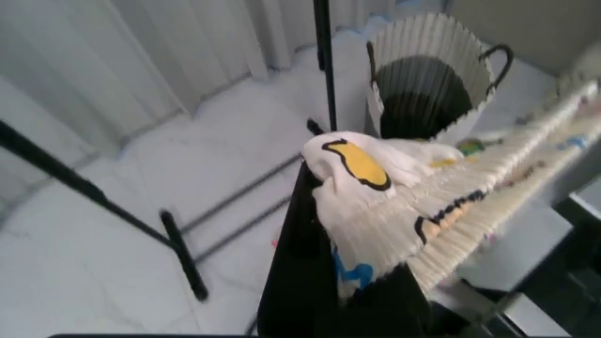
Query: Which is the more faraway one, the spot at (169, 116) or the spot at (189, 40)? Format: JSON
Result: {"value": "spot at (169, 116)"}
Query: What's the depth of the spot at (515, 105) in this frame in metres? Format: JSON
Result: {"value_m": 1.29}
Query: Tell me the distance from the viewpoint to the spot at (291, 148). I need it in metres. Format: JSON
Result: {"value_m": 1.33}
Query: Depth of the spot at (50, 66) from the viewer in metres? Format: JSON
Result: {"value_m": 1.09}
Query: Quick one: depth of the spot at (193, 16) in metres? Format: JSON
Result: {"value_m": 1.24}
